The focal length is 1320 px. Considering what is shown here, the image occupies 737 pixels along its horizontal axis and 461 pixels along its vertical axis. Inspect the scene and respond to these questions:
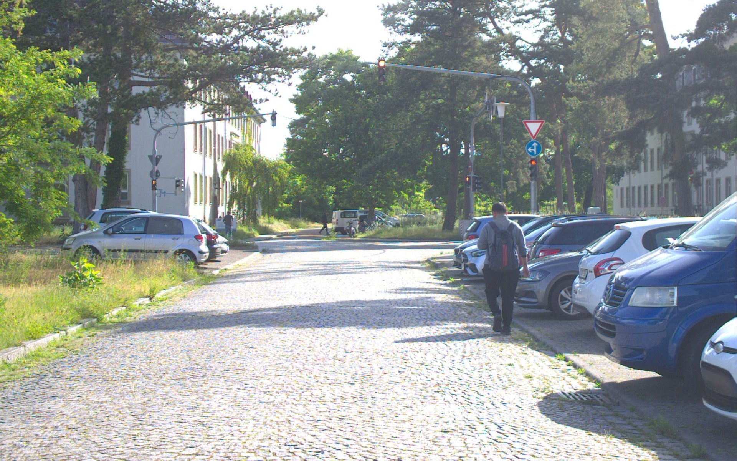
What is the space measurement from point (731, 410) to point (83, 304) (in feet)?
41.0

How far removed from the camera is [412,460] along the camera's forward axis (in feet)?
27.3

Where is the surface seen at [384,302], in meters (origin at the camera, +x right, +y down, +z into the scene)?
(0.30, 1.29, 22.25)

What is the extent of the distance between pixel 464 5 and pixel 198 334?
62725 mm

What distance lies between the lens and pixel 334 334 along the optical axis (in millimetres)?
16577

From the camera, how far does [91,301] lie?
2026cm

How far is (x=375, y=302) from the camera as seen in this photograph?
2226 cm

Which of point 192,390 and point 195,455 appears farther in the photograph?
point 192,390

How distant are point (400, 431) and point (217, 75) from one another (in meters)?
43.8

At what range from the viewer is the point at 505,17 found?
73.1 metres

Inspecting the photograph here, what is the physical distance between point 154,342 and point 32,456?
735cm

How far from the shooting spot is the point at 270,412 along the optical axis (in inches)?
404

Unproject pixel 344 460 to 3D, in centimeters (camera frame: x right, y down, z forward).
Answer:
(-14, 146, 824)

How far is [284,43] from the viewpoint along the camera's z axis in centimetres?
5432

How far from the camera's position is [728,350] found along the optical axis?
9291 millimetres

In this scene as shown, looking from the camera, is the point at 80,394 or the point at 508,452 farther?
the point at 80,394

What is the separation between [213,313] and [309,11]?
3616 centimetres

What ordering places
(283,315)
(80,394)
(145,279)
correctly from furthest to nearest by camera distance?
(145,279), (283,315), (80,394)

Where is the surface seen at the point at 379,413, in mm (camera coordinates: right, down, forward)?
(104, 1455, 10297)

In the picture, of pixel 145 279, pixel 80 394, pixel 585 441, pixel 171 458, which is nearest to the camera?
pixel 171 458

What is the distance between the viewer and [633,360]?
11351mm

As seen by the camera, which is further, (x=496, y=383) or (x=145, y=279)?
(x=145, y=279)

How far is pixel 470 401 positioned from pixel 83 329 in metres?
7.84
